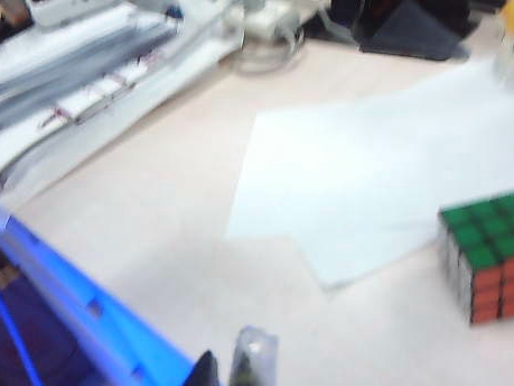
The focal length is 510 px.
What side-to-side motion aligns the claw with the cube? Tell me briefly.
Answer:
Looks like 14.9cm right.
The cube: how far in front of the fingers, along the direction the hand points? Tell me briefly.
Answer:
Something like 18.3cm.
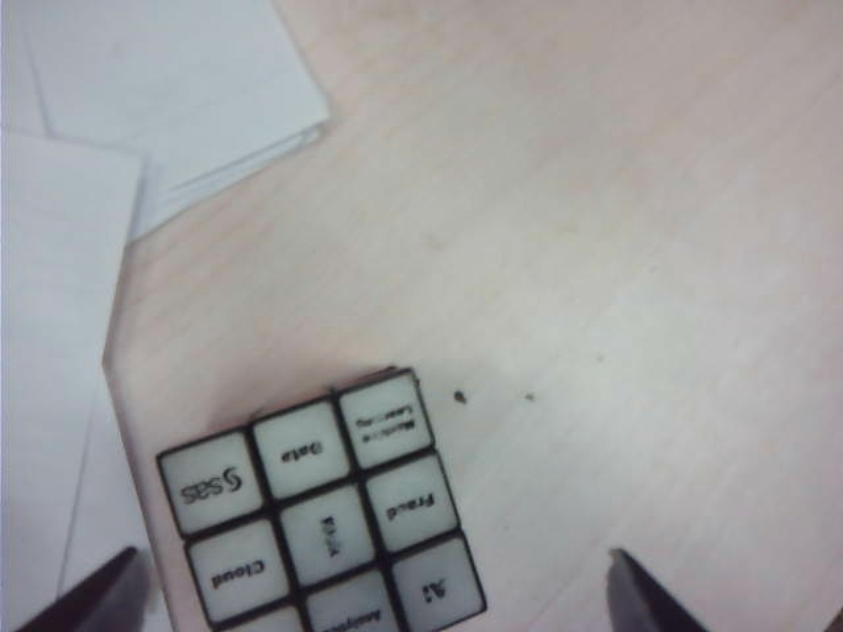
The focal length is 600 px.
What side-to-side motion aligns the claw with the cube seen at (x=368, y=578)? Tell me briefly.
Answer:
Looks like 0.5cm left.
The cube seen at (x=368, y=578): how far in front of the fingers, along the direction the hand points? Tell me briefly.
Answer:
Something like 2.1cm.
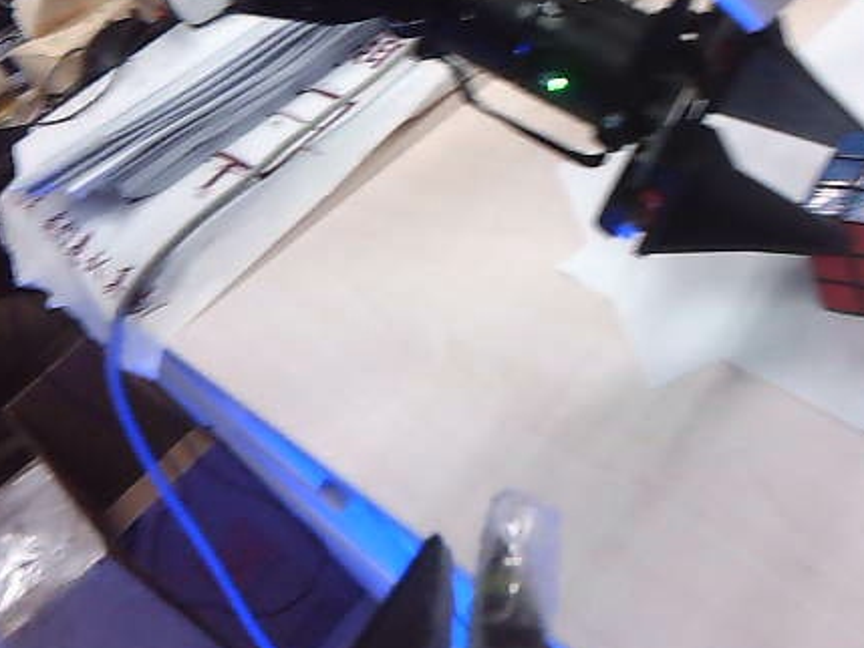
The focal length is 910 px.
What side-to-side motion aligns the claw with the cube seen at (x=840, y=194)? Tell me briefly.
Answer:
Looks like 12.5cm right.
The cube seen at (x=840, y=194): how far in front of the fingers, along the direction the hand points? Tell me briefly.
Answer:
Something like 26.6cm.
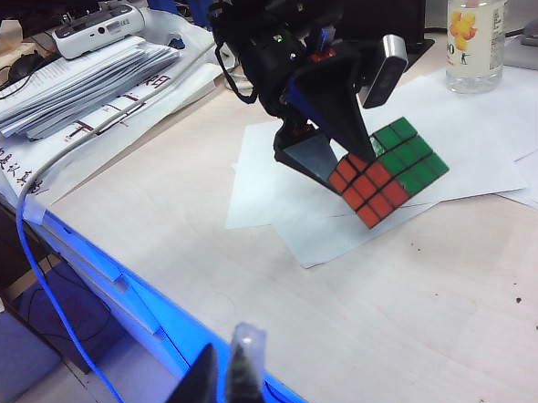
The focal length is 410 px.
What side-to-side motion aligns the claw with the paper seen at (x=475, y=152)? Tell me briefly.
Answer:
Looks like 23.0cm right.
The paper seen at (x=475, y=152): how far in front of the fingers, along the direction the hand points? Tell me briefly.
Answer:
Something like 34.0cm.
